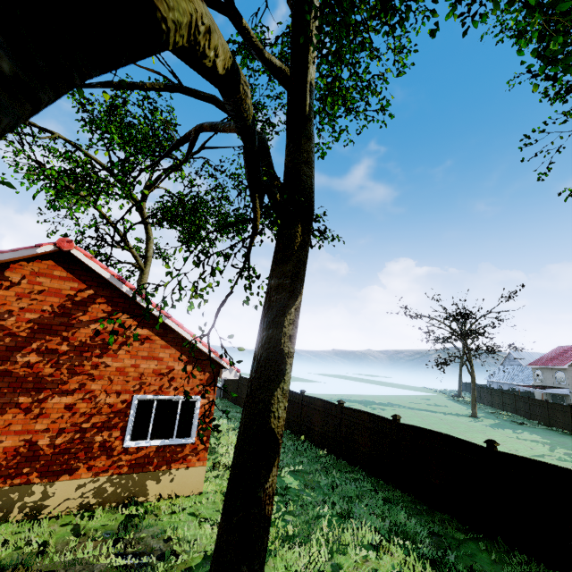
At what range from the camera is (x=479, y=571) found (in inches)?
260

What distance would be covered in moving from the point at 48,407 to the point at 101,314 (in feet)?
8.72

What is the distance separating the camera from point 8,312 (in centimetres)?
739

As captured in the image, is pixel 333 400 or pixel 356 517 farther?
pixel 333 400

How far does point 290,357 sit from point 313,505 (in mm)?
6563

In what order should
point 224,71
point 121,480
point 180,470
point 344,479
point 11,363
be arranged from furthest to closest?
1. point 344,479
2. point 180,470
3. point 121,480
4. point 11,363
5. point 224,71

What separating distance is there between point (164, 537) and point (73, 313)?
6.20 meters

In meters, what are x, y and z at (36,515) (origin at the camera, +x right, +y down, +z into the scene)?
(-5.98, 5.49, 6.85)

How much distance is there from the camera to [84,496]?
24.8 ft

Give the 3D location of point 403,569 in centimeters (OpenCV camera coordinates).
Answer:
(262, 632, 637)

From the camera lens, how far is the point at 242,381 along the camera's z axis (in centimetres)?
2414

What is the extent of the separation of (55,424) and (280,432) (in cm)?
649

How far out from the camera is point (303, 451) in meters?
13.7

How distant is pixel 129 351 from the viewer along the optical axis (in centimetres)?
862

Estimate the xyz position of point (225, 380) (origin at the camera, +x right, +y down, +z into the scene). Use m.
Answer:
(-5.81, 9.09, 27.56)

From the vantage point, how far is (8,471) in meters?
6.94

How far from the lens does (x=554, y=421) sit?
2731 centimetres

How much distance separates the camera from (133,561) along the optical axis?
5902 millimetres

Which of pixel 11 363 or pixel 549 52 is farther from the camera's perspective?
pixel 11 363

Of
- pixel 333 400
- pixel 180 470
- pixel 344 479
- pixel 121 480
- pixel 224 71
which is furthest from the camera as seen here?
pixel 333 400

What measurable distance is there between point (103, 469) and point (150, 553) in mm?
2757

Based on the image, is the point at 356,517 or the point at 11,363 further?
the point at 356,517

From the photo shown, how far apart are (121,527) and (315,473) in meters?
6.99
